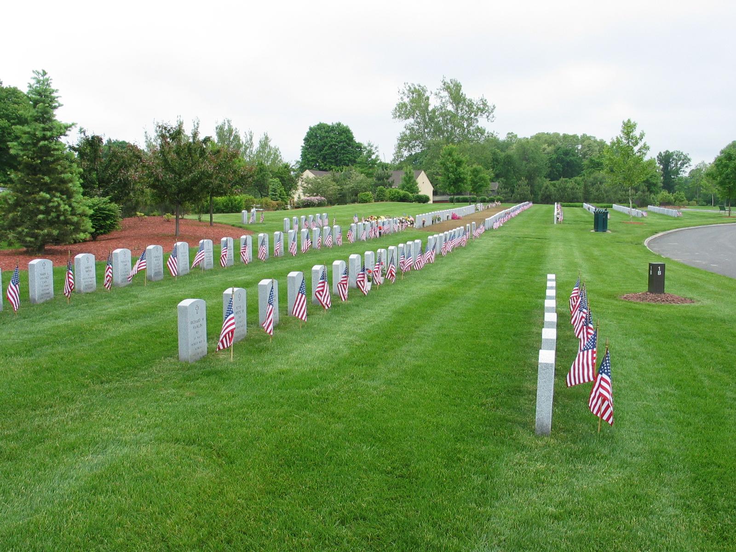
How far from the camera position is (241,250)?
19.8m

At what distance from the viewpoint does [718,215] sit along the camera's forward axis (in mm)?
64438

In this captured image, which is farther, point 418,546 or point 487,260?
point 487,260

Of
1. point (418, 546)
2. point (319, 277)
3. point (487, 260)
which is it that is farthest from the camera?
point (487, 260)

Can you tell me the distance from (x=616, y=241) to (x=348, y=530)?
1322 inches

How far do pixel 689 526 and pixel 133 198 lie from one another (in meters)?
28.2

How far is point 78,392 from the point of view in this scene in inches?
287

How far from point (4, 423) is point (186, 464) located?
2.34m

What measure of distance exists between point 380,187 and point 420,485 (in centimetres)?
6819

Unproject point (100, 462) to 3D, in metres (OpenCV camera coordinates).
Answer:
(-2.50, 1.74, 5.48)

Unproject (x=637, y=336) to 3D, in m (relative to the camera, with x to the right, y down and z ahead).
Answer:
(5.07, 1.13, 11.00)

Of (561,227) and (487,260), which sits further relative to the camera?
(561,227)

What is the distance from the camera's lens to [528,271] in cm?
2072

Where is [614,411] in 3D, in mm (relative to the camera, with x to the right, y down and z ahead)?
(3033, 1659, 7191)

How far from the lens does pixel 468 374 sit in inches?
330

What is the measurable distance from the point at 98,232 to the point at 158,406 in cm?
1836

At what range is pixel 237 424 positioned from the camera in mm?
6387

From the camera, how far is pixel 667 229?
4338 centimetres

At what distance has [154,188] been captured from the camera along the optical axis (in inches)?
911

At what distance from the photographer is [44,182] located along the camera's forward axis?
18.2 meters

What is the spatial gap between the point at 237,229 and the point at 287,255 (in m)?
8.96

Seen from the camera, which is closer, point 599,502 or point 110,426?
point 599,502

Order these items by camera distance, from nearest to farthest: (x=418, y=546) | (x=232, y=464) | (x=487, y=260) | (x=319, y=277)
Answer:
(x=418, y=546) → (x=232, y=464) → (x=319, y=277) → (x=487, y=260)
